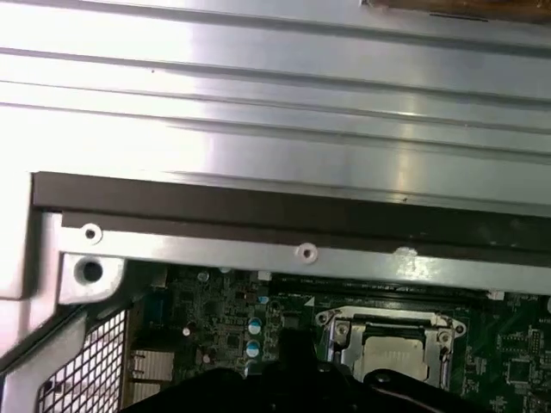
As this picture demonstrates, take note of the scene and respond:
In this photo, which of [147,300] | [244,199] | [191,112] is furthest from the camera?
[191,112]

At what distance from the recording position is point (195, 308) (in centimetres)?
22.8

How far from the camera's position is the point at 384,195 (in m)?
0.256

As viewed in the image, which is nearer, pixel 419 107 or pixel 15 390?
pixel 15 390

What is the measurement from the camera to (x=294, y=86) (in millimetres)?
246

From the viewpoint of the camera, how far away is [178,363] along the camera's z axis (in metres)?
0.227

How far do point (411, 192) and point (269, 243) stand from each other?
208 millimetres

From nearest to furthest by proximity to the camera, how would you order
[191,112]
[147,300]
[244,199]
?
[244,199] < [147,300] < [191,112]

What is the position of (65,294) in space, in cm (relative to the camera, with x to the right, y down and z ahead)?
(-4.9, 2.0, 7.9)

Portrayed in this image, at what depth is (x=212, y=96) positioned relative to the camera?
244 millimetres

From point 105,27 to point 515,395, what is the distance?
1.266ft

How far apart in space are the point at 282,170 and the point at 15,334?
0.194m

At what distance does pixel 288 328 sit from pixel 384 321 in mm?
64

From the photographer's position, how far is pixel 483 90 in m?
0.251

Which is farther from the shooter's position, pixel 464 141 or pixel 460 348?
pixel 464 141

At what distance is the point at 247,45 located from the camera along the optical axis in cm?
24.4

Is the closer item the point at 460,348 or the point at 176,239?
the point at 176,239

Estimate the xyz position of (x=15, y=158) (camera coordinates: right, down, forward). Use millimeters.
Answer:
(-184, -37, 239)

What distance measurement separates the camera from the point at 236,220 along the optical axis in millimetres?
77

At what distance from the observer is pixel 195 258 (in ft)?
0.256

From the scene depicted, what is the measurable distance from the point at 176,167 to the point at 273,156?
0.070 m

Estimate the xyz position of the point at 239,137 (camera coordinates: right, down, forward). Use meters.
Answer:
(-0.025, -0.054, 0.249)

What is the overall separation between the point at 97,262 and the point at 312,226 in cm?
5.1
